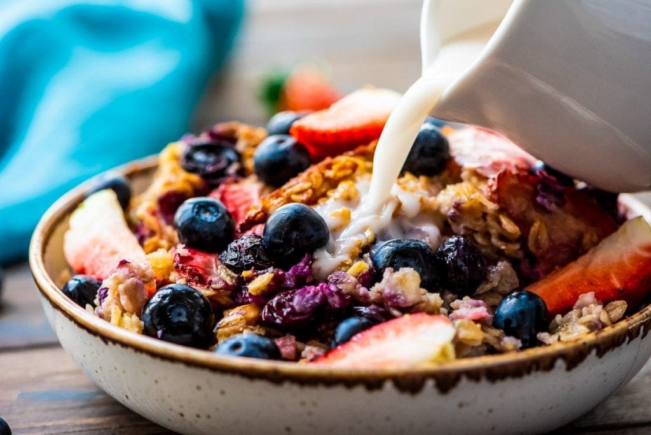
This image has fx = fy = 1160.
Q1. What's the distance from my viewpoint to the blueberry at pixel (x=179, y=317) (centimeters)? Tell me briefly.
A1. It's about 25.3 cm away.

Q2. Of pixel (x=477, y=0) and the strawberry slice at pixel (x=397, y=344), which is a longer way from the camera? Tell me briefly.
A2. Pixel (x=477, y=0) is more distant.

Q3. In terms of distance to the camera, which is greater: pixel (x=540, y=261) or pixel (x=408, y=369)? Tell me briefly.
A3. I think pixel (x=540, y=261).

Q4. What distance is pixel (x=637, y=11) from the camera at (centimeters)? Tell me briefly.
A4. Maybe 25.1 cm.

Q5. What's the distance between the blueberry at pixel (x=179, y=317) and pixel (x=637, y=11) (centimeters)? Tell me briefly.
A5. Approximately 12.0 cm.

Q6. how far is it pixel (x=540, y=261) to the strawberry slice at pixel (x=397, y=344)
In centimeters, please. Tell me briefly.
A6. Roughly 6.4 cm in a straight line.

